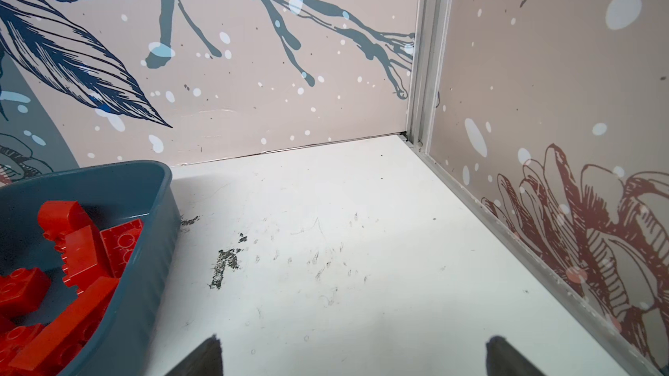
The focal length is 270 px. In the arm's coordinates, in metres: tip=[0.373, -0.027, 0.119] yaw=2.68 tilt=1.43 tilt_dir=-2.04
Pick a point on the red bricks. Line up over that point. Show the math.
Red bricks: at (80, 252)
Where the gripper would land: below the picture
Offset right in the picture ≈ -0.239 m
Offset up in the picture ≈ 0.119 m
Picture right, in the arm's axes = (cos(yaw), sin(yaw)) = (cos(2.68), sin(2.68)) = (-0.895, 0.445)
Picture up, in the arm's axes = (-sin(yaw), cos(yaw)) = (-0.445, -0.895)
Move = offset right × picture right + offset up × picture up = -0.239 × (-0.895, 0.445) + 0.119 × (-0.445, -0.895) = (0.161, -0.213) m
Target = tip + move = (0.373, -0.027) + (0.161, -0.213) = (0.534, -0.240) m
Length of the move = √(0.161² + (-0.213)²) = 0.267 m
Lined up already (within 0.02 m)? 0.267 ≥ 0.02, so no
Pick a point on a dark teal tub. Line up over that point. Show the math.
Dark teal tub: at (142, 292)
Where the gripper would land: below the picture
Offset right in the picture ≈ -0.153 m
Offset up in the picture ≈ 0.074 m
Picture right, in the arm's axes = (cos(yaw), sin(yaw)) = (cos(2.68), sin(2.68)) = (-0.895, 0.445)
Picture up, in the arm's axes = (-sin(yaw), cos(yaw)) = (-0.445, -0.895)
Move = offset right × picture right + offset up × picture up = -0.153 × (-0.895, 0.445) + 0.074 × (-0.445, -0.895) = (0.104, -0.134) m
Target = tip + move = (0.373, -0.027) + (0.104, -0.134) = (0.477, -0.161) m
Length of the move = √(0.104² + (-0.134)²) = 0.170 m
Lined up already (within 0.02 m)? 0.170 ≥ 0.02, so no
